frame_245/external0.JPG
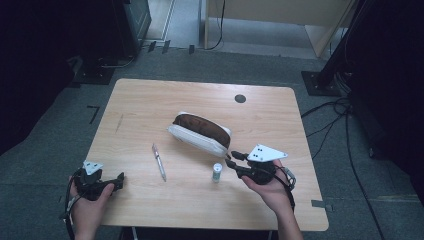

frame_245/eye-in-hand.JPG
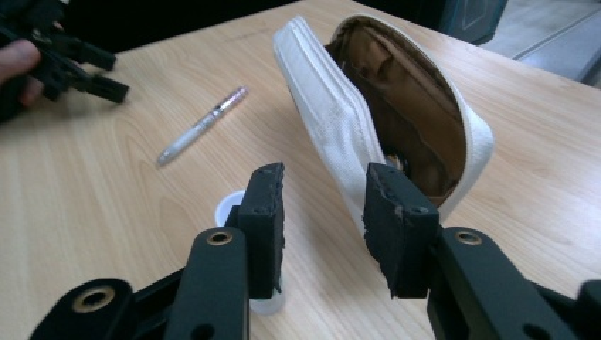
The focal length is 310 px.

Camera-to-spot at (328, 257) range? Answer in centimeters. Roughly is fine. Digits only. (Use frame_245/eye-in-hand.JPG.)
22
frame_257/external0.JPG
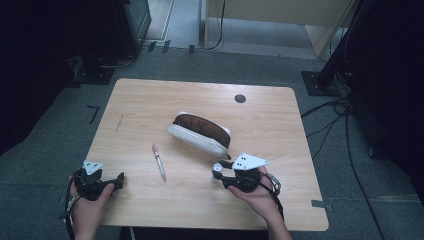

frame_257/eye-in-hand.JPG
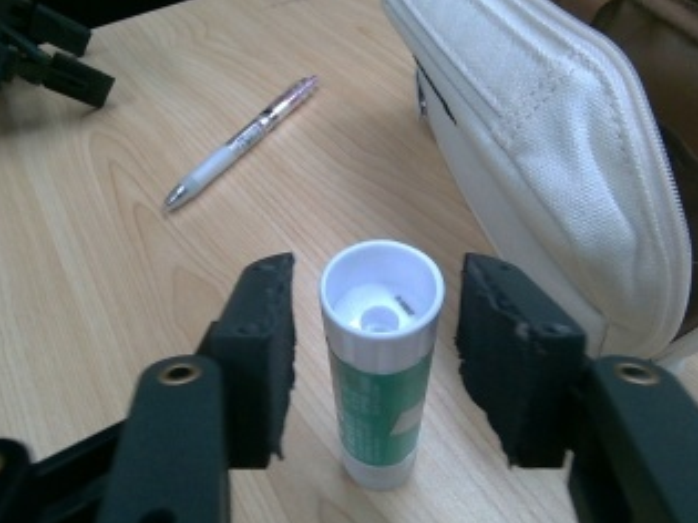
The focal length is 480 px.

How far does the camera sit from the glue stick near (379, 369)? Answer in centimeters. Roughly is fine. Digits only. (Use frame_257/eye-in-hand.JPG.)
10
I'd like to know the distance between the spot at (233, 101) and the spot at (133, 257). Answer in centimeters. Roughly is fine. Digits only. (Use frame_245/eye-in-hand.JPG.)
20
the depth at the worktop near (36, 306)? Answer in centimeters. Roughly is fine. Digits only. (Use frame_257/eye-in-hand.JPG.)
22
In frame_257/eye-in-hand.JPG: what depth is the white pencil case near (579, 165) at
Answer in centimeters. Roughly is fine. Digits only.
12
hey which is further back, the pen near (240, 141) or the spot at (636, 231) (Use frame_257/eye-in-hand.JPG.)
pen near (240, 141)
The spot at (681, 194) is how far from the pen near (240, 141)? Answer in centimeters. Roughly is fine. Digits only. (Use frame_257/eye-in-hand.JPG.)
22
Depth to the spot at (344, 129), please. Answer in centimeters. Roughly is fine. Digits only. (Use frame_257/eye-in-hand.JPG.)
30
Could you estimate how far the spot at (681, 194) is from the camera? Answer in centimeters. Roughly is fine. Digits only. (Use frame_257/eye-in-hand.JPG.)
17
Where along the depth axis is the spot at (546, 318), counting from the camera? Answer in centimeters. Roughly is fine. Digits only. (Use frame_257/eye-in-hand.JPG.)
8
